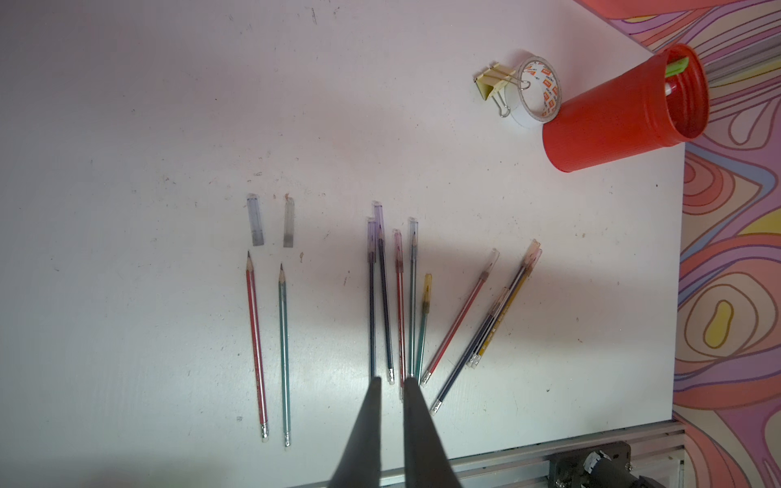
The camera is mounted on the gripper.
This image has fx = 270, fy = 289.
Prompt: For a 7 centimetres opening, is the red cup at <619, 120> narrow enough?
a) Yes b) No
Response: b) No

Prompt: Give me the direct distance from the red pencil at <250, 270> to the red cup at <619, 120>.
a) 78.4 centimetres b) 17.1 centimetres c) 28.5 centimetres d) 47.2 centimetres
Response: d) 47.2 centimetres

Prompt: Which one is more distant from the lens: the red pencil at <250, 270> or the tape roll at <535, 102>?
a) the tape roll b) the red pencil
Response: a) the tape roll

